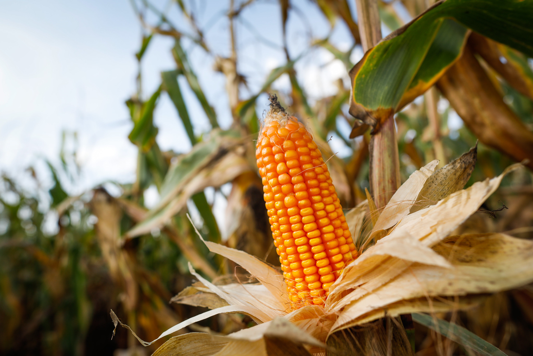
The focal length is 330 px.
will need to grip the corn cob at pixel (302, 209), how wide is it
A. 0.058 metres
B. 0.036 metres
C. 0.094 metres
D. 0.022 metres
A.

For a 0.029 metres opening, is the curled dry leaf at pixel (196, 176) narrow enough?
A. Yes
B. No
B.

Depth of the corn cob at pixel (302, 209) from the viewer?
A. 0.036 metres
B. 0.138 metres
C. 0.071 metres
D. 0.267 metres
D.

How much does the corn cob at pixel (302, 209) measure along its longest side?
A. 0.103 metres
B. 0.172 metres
B.

